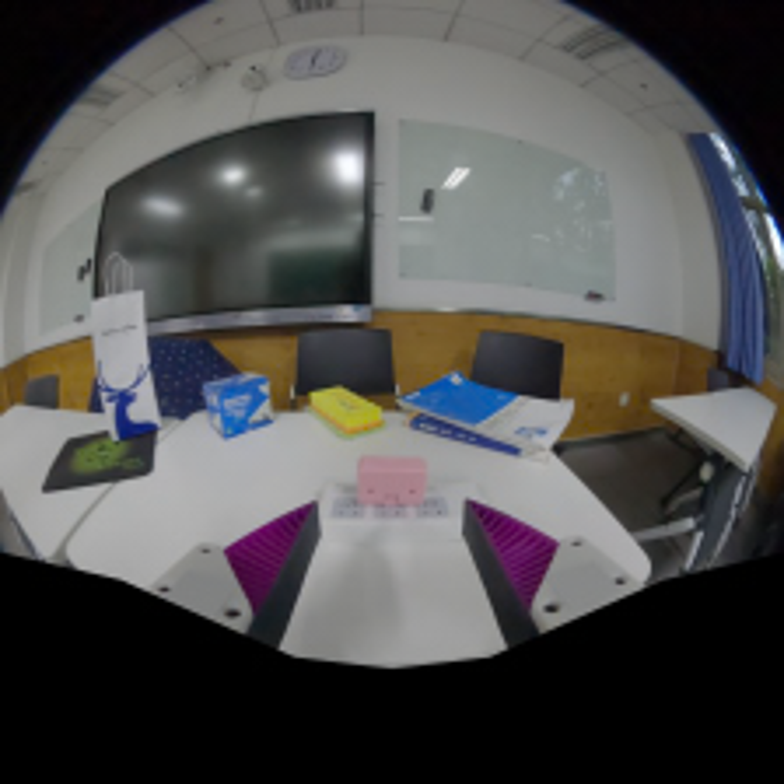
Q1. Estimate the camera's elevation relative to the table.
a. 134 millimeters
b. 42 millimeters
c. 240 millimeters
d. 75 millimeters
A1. c.

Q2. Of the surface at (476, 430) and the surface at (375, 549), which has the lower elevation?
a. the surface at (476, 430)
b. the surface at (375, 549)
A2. b.

